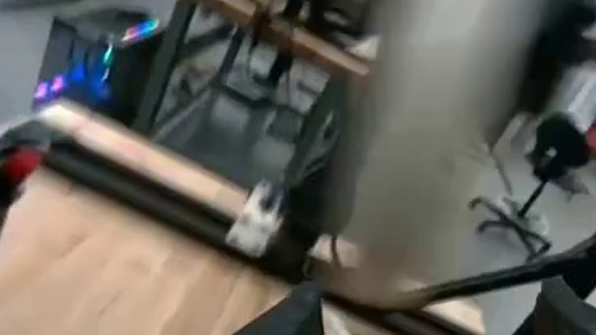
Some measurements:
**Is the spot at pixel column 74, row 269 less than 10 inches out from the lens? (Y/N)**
N.

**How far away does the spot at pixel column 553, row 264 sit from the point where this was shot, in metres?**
About 0.643 metres.

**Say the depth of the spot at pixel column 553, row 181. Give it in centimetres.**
About 350.2 centimetres.

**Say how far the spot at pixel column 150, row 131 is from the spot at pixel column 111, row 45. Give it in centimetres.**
About 39.5 centimetres.

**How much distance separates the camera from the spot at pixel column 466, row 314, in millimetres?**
About 819 millimetres.

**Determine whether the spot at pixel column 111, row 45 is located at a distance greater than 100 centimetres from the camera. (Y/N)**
Y.

